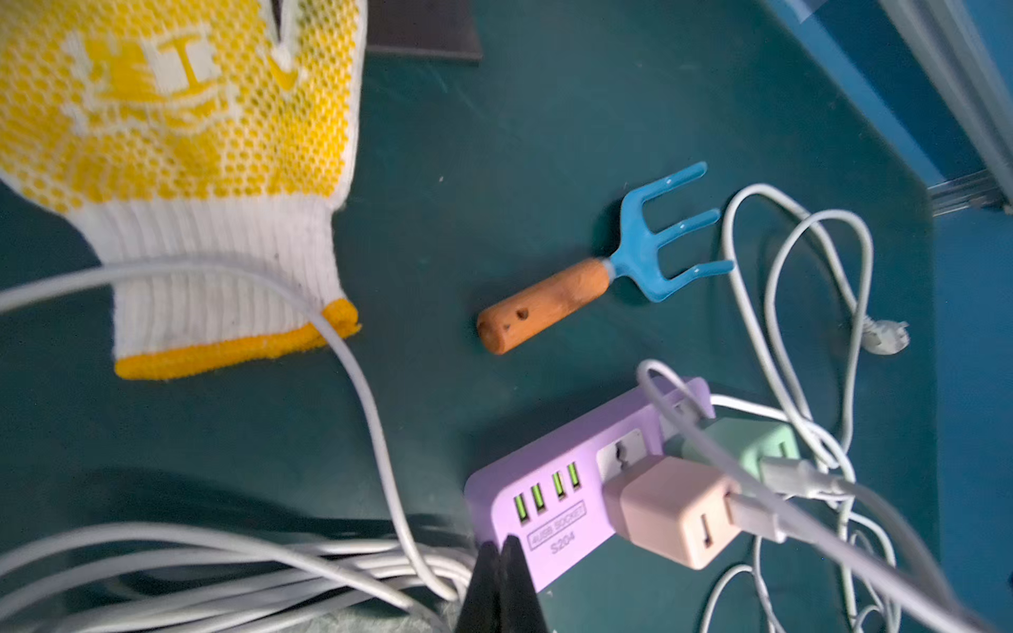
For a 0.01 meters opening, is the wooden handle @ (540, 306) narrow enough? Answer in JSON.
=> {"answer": false}
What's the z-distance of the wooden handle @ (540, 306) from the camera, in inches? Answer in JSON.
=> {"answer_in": 7}
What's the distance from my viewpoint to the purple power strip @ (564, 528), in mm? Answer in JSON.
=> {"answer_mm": 166}
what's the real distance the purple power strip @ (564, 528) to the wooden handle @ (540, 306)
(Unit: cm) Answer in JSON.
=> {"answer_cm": 10}
